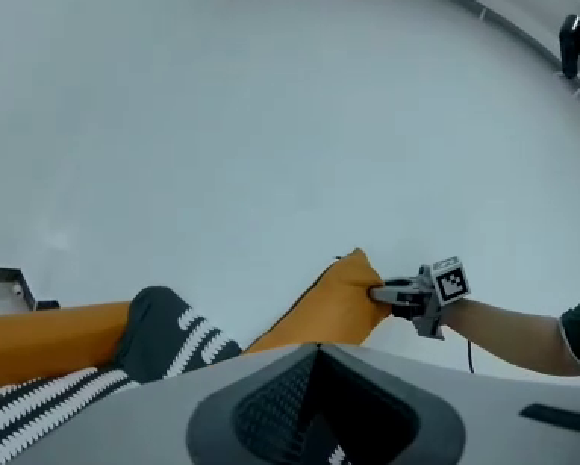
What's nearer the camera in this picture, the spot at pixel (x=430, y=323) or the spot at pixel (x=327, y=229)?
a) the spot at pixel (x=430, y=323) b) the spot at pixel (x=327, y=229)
a

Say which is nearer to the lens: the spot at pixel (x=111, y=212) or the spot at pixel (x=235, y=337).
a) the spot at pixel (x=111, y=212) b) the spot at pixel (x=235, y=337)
b

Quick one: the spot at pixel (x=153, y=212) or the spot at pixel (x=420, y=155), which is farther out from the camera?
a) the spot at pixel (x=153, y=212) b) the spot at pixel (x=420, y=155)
a

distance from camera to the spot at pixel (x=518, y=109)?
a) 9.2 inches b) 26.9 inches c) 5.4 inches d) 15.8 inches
b

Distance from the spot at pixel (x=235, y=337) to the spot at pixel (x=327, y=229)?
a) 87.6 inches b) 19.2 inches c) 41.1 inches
b

